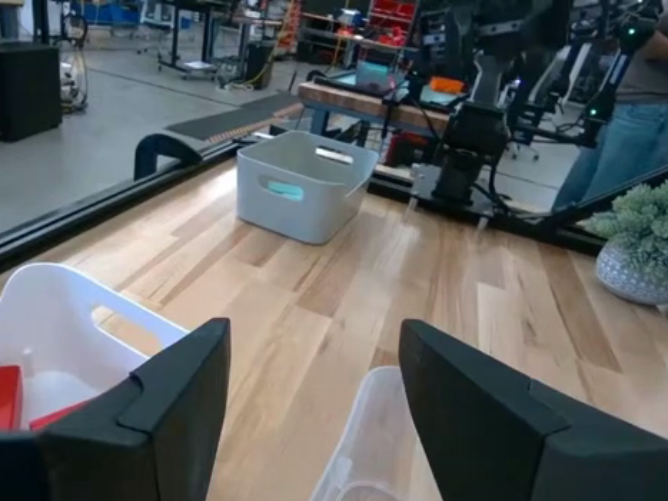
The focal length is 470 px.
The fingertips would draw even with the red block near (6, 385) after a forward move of 12.6 cm.
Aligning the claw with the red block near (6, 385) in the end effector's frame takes 16.8 cm left and 10.1 cm down.
